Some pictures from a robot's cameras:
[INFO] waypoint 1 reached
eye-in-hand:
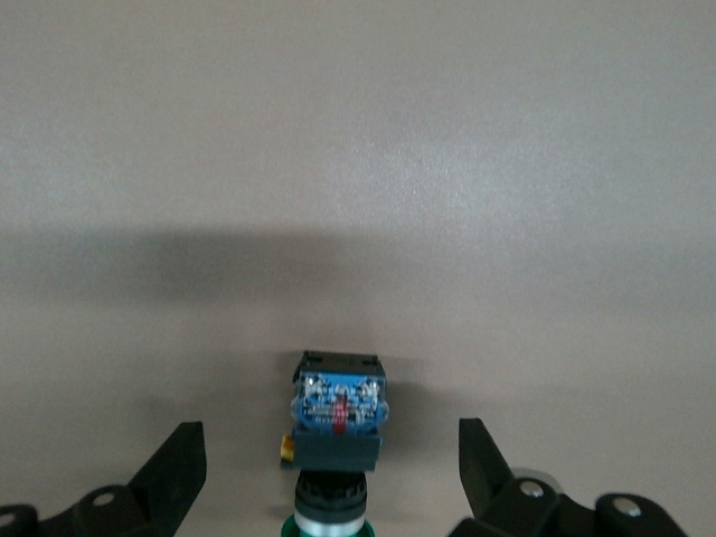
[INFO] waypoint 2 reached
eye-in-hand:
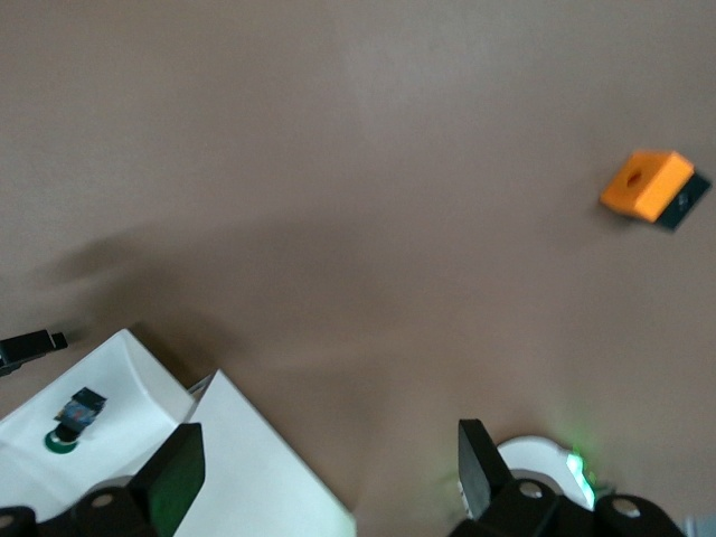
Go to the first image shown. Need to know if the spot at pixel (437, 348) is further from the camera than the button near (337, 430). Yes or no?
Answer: yes
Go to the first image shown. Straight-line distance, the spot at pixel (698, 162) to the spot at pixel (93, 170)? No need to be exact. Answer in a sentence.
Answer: A string stretched from the spot at pixel (698, 162) to the spot at pixel (93, 170) would measure 10 inches.
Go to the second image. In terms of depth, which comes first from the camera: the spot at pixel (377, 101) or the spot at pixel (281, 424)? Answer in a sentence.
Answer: The nearer to the camera, of the spot at pixel (377, 101) and the spot at pixel (281, 424), is the spot at pixel (377, 101).
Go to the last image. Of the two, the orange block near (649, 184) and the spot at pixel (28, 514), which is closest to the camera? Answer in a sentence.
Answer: Out of the orange block near (649, 184) and the spot at pixel (28, 514), closest to the camera is the spot at pixel (28, 514).
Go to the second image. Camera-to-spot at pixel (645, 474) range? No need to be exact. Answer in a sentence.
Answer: The estimated depth of the spot at pixel (645, 474) from the camera is 28 inches.
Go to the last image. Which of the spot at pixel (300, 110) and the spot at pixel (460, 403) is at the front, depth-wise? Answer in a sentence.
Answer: Between the spot at pixel (300, 110) and the spot at pixel (460, 403), the one closer to the camera is the spot at pixel (300, 110).
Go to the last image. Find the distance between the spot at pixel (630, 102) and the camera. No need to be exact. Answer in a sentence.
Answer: The spot at pixel (630, 102) appears at a camera distance of 21 inches.
